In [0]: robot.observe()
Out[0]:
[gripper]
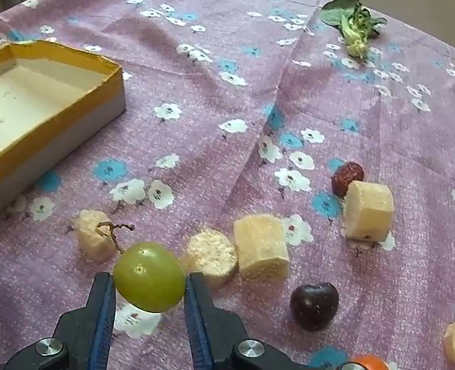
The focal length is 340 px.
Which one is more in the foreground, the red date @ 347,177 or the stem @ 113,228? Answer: stem
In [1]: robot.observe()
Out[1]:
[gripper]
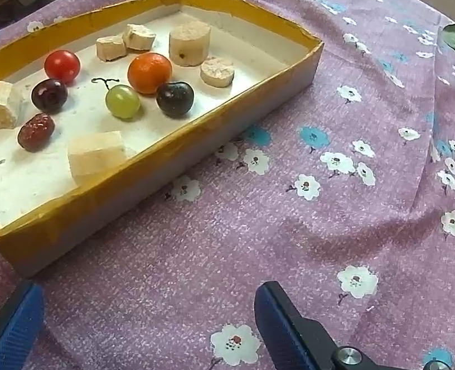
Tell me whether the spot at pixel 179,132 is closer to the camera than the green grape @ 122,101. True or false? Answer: true
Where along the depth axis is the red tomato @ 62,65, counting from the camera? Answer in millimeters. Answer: 247
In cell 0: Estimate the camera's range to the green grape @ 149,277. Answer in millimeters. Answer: 109
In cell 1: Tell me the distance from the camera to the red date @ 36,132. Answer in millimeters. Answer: 209
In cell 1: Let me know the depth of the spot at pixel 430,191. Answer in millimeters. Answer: 242
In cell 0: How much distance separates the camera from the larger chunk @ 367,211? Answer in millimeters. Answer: 202
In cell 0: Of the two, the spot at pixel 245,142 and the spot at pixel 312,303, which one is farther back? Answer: spot at pixel 245,142
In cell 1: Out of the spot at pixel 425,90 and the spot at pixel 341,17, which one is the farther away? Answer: spot at pixel 341,17
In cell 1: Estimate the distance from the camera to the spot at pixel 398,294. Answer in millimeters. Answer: 190
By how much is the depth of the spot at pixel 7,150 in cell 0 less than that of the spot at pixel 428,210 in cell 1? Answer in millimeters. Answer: 50
